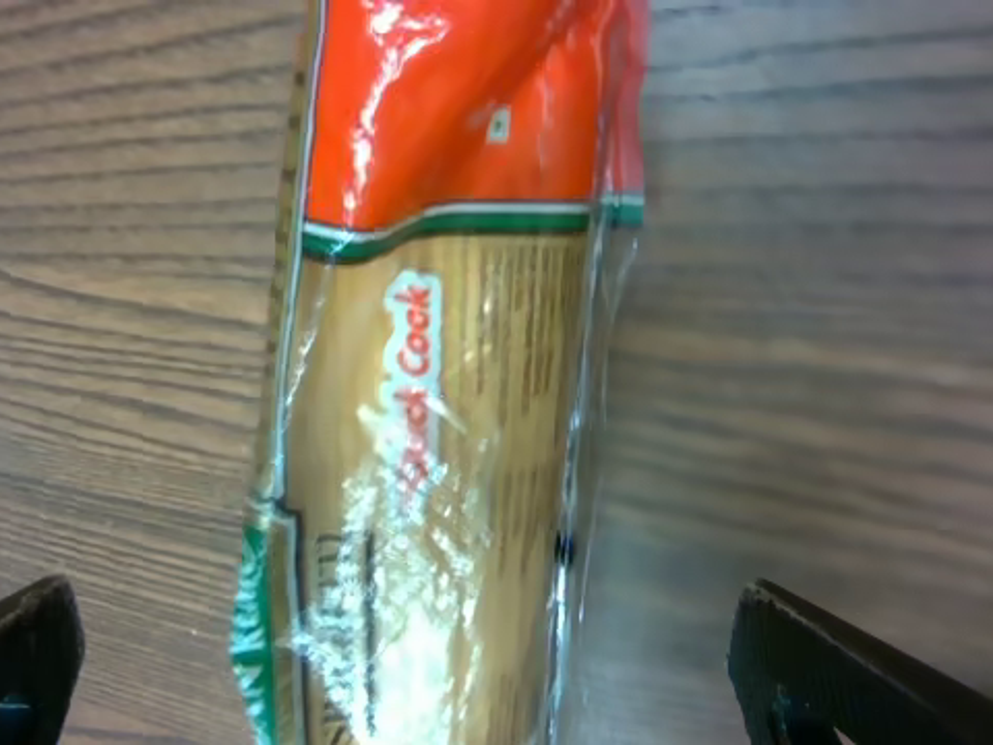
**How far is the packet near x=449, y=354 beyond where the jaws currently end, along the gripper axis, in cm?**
About 2.8 centimeters.

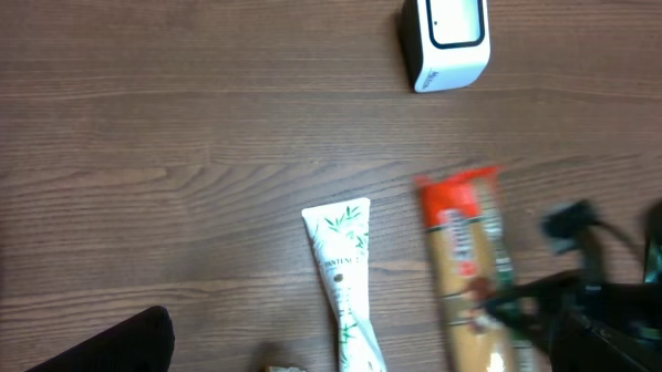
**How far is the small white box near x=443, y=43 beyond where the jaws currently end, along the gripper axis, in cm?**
About 38.1 centimeters.

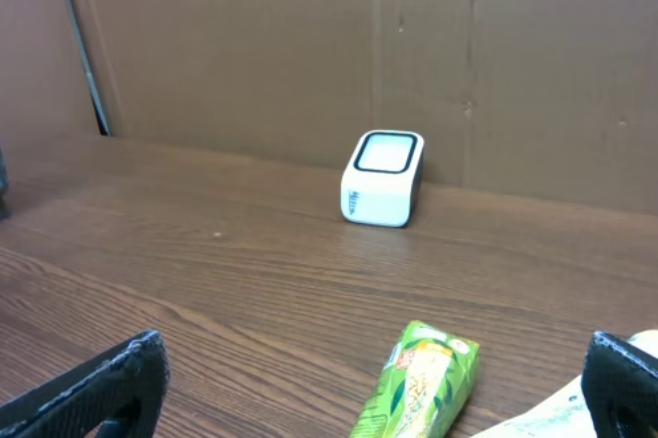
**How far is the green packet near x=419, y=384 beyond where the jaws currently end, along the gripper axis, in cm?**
About 12.3 centimeters.

